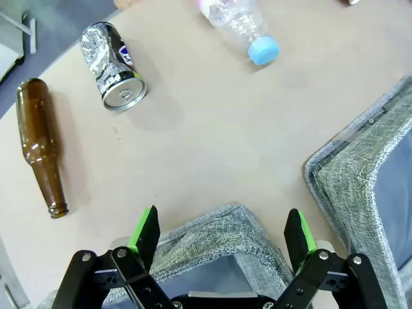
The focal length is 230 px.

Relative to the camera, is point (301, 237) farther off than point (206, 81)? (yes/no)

no

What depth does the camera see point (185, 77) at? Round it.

24 cm

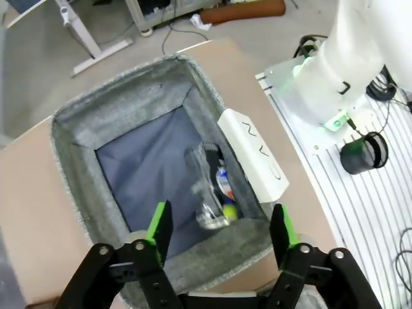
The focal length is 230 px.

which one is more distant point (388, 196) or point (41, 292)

point (388, 196)

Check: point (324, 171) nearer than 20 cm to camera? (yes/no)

no

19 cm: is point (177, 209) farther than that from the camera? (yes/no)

yes

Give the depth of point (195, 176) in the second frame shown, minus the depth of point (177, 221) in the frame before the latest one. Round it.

14 cm

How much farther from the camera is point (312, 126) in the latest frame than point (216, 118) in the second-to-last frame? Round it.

17 cm

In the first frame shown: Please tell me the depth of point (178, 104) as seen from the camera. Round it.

23 cm

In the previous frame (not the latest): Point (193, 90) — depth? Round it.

24 cm

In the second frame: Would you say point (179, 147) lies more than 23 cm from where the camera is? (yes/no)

yes

